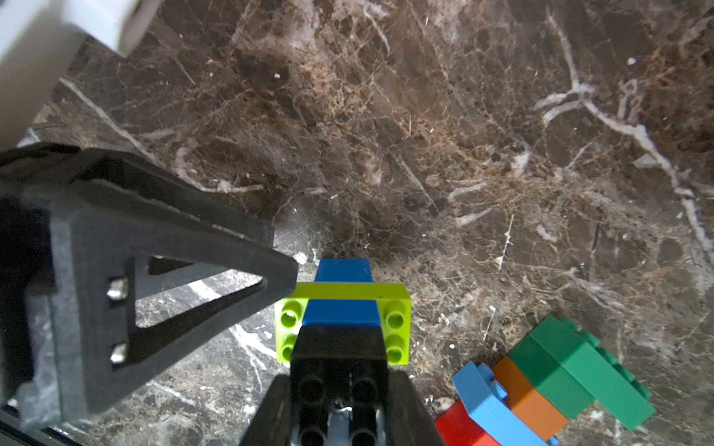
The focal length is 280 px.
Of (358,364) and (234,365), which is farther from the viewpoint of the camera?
(234,365)

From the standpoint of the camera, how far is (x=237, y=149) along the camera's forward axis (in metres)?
0.172

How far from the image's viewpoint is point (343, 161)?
0.576 ft

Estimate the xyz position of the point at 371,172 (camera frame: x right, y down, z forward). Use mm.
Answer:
(9, -30, 177)

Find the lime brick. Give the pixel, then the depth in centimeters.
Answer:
[348,291], 13.7 centimeters

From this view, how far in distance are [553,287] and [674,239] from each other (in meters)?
0.078

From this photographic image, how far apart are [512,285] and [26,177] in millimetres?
236

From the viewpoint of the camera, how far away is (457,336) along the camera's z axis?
199 millimetres

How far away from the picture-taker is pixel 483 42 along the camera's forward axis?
0.167 meters

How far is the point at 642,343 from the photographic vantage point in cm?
20.5

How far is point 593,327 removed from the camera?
0.662 feet

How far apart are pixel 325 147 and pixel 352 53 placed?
0.171ft

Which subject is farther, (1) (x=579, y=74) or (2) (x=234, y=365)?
(2) (x=234, y=365)

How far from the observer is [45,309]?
0.222ft

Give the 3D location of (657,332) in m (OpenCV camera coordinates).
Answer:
(0.204, 0.070, 0.204)

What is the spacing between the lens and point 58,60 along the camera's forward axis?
0.286ft

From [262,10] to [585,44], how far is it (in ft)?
0.606

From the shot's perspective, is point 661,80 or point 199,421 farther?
point 199,421
